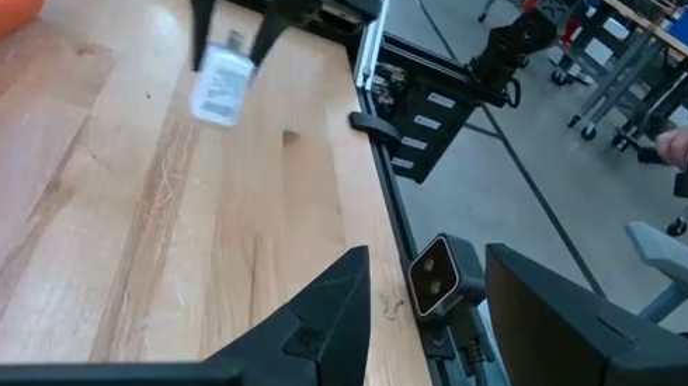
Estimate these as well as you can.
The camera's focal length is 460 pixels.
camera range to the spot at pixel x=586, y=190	304.2 cm.
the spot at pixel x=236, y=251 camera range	29.7 cm.
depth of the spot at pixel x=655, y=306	84.1 cm.
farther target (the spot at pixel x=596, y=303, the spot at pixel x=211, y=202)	The spot at pixel x=211, y=202.
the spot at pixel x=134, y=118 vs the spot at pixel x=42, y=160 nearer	The spot at pixel x=42, y=160.
